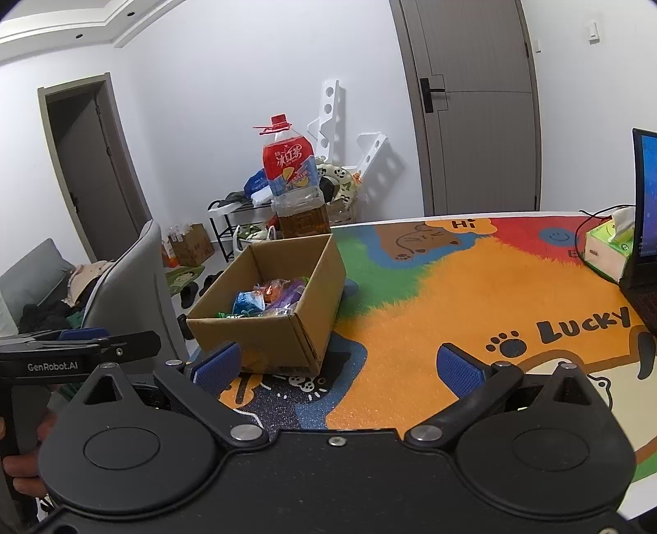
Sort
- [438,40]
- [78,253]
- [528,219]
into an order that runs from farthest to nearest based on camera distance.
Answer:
[78,253]
[438,40]
[528,219]

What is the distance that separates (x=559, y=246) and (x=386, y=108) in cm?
162.5

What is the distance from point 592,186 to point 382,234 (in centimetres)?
122.0

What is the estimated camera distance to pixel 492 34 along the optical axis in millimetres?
1296

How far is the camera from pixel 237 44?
1667 millimetres

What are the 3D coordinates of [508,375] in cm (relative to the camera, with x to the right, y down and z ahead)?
(4.8, 2.9, 7.3)

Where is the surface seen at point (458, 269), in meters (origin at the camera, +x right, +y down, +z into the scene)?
(0.205, -0.003, 0.493)

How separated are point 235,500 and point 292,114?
7.186 feet

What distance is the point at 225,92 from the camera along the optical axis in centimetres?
188.7

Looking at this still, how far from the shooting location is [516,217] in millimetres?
612

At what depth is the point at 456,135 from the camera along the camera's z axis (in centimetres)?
173.8

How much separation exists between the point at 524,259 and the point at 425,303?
0.711ft

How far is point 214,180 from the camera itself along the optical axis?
2.304 meters

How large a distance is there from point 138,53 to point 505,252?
304.8 centimetres

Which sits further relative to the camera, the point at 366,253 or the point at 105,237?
the point at 105,237

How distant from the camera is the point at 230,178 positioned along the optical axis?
227.1cm

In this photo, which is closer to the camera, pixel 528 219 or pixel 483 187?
pixel 528 219

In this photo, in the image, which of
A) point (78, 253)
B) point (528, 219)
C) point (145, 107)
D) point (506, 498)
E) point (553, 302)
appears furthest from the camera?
point (145, 107)

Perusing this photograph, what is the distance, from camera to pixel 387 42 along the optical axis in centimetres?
151.1

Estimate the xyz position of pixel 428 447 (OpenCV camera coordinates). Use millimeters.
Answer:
(18, 34, 51)

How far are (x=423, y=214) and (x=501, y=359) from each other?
189.2 centimetres

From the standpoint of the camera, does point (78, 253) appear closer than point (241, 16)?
No

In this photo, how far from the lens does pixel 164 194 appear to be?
2472 millimetres
